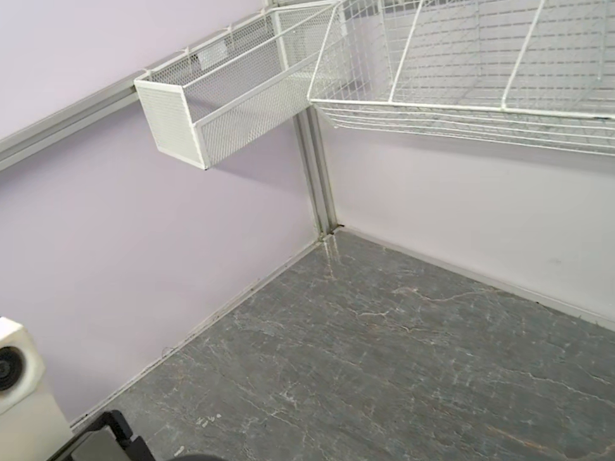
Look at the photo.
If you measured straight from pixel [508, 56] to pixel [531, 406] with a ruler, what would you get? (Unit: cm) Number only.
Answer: 35.8
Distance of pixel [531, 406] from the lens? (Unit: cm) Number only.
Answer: 52.1
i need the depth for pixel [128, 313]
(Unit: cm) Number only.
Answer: 65.4
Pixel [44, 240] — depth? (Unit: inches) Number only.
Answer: 21.5
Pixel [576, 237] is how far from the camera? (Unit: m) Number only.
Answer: 0.607
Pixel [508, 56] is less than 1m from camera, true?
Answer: yes
